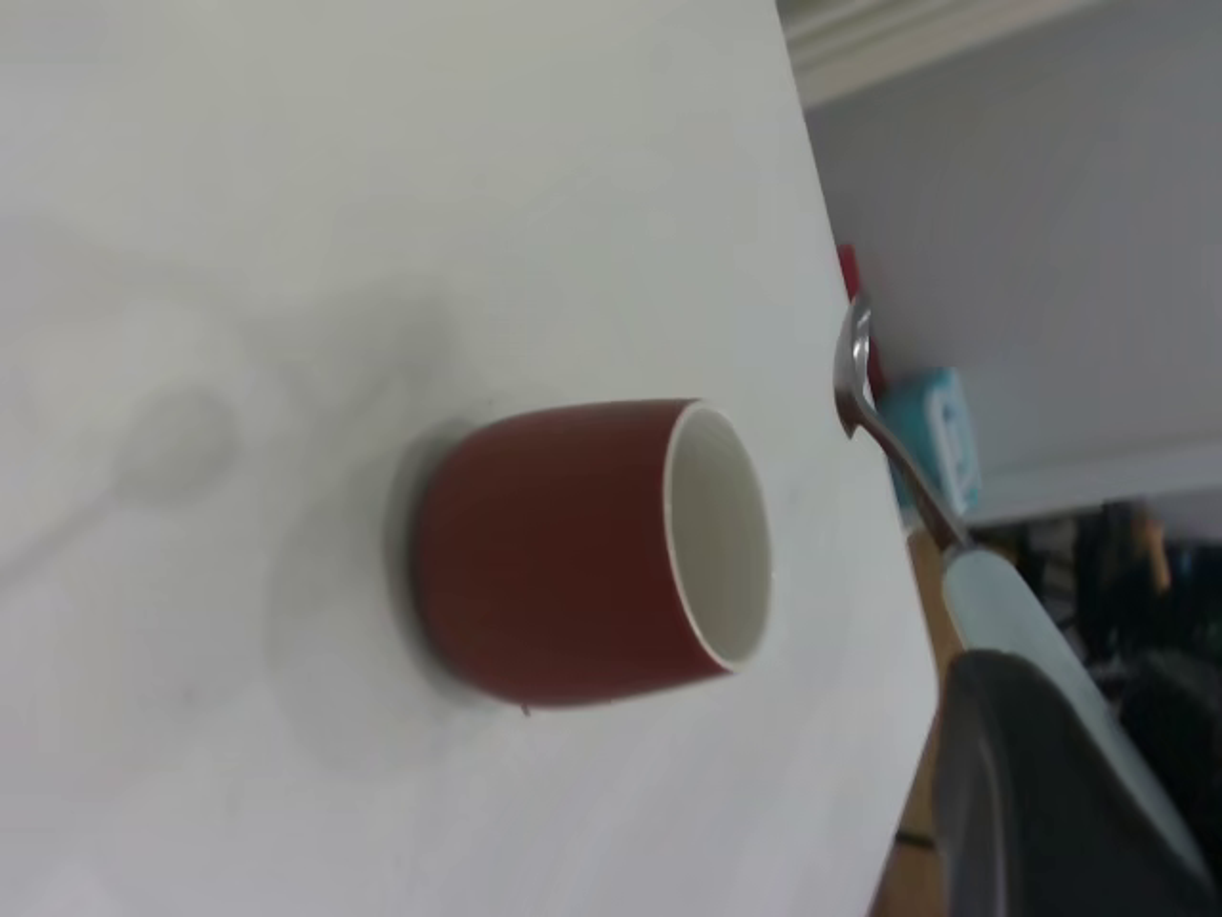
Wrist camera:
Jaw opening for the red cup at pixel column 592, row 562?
Best guess: 11.1cm.
